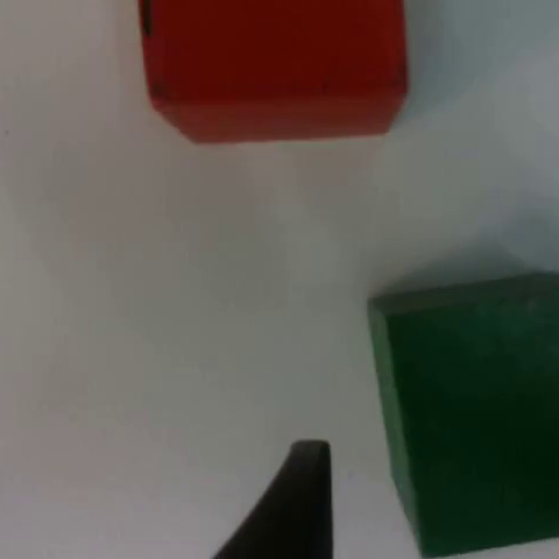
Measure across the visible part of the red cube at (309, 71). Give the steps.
Physical size ≈ 4.7 cm
Opposite edges: (146, 71), (405, 71)
Size in pixels = 405 - 146 = 259 px
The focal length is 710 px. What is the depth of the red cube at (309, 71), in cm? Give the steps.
Depth = focal length * physical size / size in pixels = 710 * 4.7 / 259 = 12.9 cm
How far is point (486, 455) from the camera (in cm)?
13.7
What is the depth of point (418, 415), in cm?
13.7
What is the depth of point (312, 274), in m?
0.181
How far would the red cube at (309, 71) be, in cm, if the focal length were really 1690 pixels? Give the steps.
Depth = focal length * physical size / size in pixels = 1690 * 4.7 / 259 = 30.7 cm
